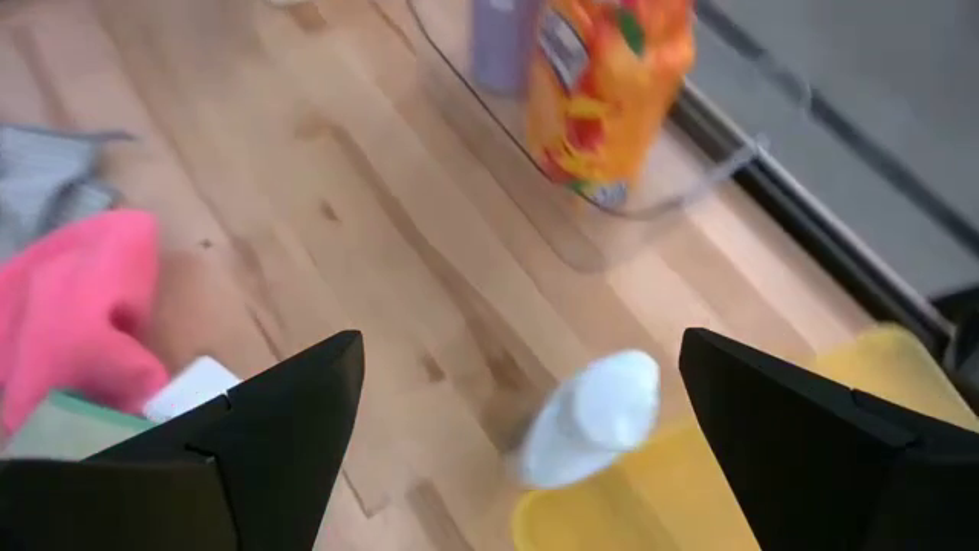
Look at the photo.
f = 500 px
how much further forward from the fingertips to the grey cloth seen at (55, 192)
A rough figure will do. 26 cm
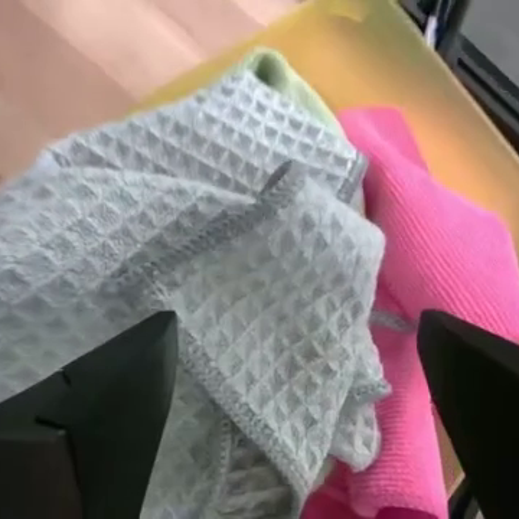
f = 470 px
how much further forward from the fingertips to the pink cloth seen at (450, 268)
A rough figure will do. 6 cm
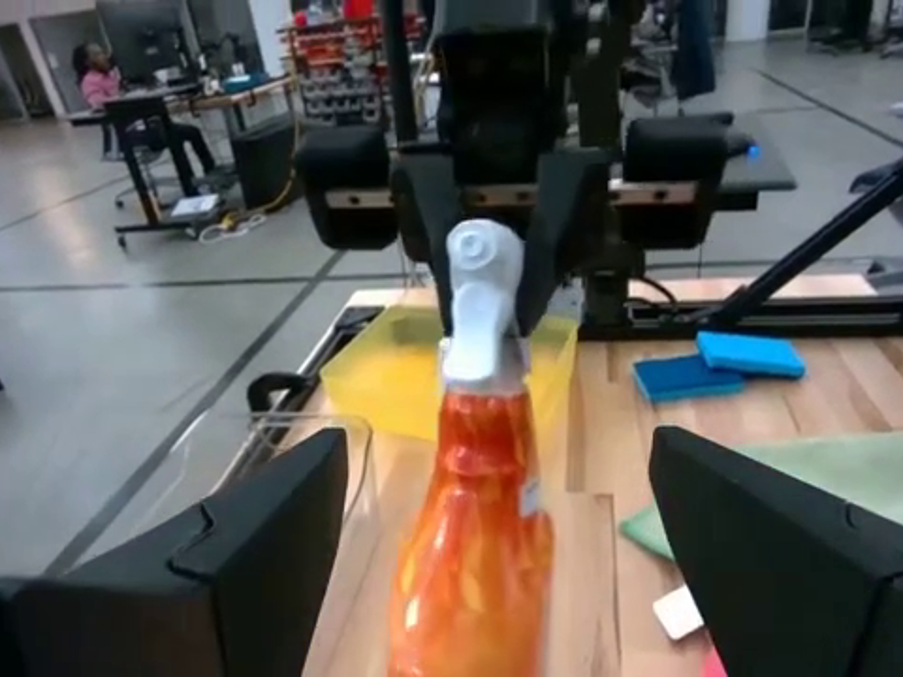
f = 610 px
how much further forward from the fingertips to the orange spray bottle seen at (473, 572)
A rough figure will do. 9 cm
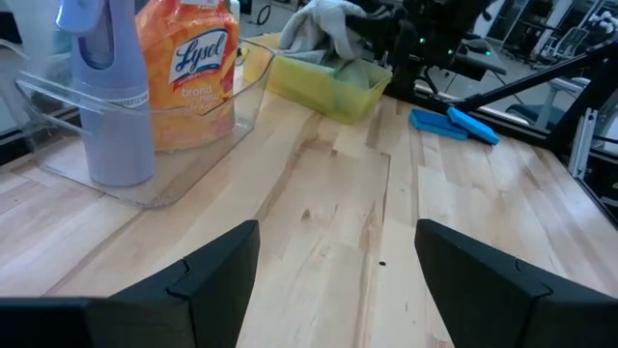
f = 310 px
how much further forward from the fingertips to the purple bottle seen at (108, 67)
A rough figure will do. 15 cm
